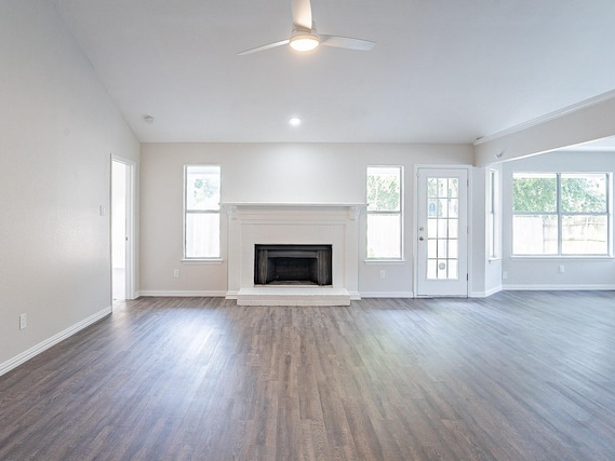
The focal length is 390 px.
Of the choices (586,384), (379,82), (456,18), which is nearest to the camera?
(586,384)

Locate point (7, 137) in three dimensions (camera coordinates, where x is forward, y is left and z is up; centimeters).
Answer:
(335, 253, 78)

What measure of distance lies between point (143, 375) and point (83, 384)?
422mm

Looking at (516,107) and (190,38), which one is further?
(516,107)

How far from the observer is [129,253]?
616 centimetres

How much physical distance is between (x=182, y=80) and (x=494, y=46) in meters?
3.65

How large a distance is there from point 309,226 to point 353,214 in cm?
73

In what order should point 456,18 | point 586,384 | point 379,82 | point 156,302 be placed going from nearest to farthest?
1. point 586,384
2. point 456,18
3. point 379,82
4. point 156,302

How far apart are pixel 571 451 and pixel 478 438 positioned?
1.56 ft

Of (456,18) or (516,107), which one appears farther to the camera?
(516,107)

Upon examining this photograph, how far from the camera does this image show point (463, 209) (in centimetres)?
653

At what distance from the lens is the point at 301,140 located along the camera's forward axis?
253 inches

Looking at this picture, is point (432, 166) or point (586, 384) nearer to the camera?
point (586, 384)

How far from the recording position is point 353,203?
6282 mm

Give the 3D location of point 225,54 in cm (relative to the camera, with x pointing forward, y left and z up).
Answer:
(451, 94, 201)

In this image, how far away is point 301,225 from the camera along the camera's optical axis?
20.8 ft

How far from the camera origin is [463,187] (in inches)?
257

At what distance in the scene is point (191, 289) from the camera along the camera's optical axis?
256 inches

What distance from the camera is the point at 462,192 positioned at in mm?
6526

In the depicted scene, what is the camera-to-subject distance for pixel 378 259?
6.52m

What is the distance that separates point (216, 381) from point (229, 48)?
137 inches

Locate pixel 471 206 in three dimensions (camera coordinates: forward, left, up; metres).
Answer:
(6.50, -2.72, 0.39)

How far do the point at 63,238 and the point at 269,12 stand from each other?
3.17 m
